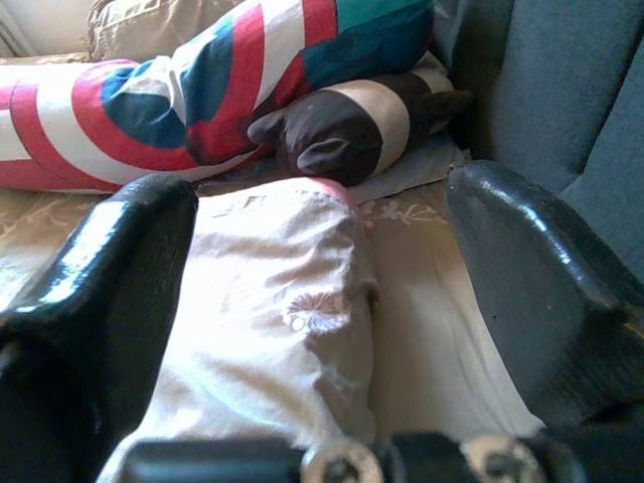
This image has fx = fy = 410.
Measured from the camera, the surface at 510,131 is 0.501 m away.
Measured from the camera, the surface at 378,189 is 0.597 m away.
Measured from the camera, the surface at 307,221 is 0.429 m away.
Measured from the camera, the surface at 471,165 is 0.091 m away.
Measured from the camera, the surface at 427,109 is 0.577 m away.
